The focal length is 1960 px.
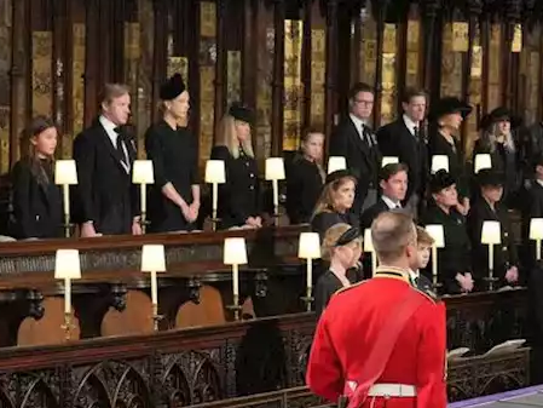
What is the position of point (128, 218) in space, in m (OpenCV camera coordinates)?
(-0.97, 0.10, 13.39)

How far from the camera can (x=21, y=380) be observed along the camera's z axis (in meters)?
9.05

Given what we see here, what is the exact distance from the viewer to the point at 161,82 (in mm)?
16254

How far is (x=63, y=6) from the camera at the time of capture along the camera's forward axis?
15455 mm

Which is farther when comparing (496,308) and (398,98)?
(398,98)

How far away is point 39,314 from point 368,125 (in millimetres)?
5341

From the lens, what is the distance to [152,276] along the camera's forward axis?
34.9 ft

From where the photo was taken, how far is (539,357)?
12184mm

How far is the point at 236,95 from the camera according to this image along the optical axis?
16.9 metres

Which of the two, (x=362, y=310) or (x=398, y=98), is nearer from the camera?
(x=362, y=310)

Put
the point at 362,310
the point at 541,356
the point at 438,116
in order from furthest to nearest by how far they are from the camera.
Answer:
the point at 438,116, the point at 541,356, the point at 362,310

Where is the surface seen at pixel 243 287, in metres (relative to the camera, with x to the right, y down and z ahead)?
(-0.17, 0.52, 12.25)

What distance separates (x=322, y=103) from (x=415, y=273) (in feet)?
32.6

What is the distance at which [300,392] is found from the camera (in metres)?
10.1

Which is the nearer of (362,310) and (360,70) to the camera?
(362,310)

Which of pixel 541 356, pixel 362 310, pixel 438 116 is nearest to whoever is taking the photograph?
pixel 362 310

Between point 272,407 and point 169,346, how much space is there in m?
0.61

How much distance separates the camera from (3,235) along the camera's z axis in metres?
13.7

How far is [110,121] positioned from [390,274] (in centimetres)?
607

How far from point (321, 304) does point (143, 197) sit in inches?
117

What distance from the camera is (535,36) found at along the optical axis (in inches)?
807

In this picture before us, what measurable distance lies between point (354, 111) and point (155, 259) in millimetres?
4966

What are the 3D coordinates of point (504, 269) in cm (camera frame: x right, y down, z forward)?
(173, 48, 1445)
